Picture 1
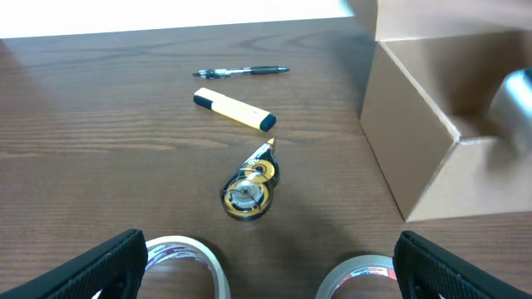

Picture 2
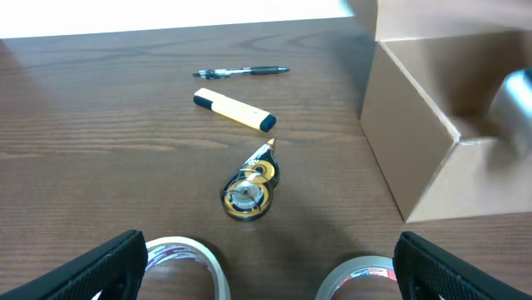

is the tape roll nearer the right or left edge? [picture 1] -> Right.
